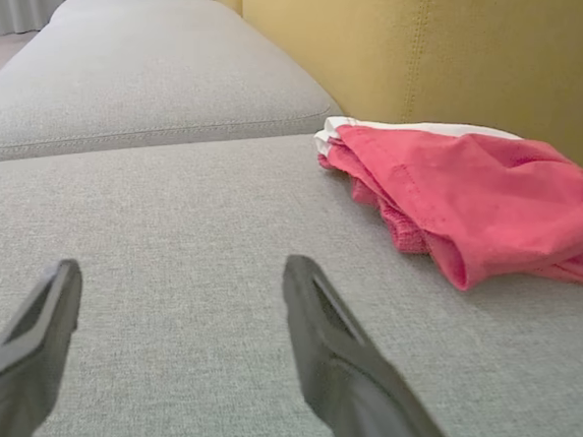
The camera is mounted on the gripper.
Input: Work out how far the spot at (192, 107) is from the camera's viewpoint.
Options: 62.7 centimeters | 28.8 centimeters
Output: 62.7 centimeters
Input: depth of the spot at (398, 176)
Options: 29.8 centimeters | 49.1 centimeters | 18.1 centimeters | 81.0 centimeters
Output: 29.8 centimeters
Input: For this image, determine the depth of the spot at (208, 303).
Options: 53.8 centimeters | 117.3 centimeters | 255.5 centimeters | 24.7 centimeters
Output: 24.7 centimeters
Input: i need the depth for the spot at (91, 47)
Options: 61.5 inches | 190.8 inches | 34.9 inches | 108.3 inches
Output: 34.9 inches
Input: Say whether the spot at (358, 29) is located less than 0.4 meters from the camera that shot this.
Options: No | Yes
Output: No
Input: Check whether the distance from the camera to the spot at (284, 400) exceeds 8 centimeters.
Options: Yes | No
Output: Yes
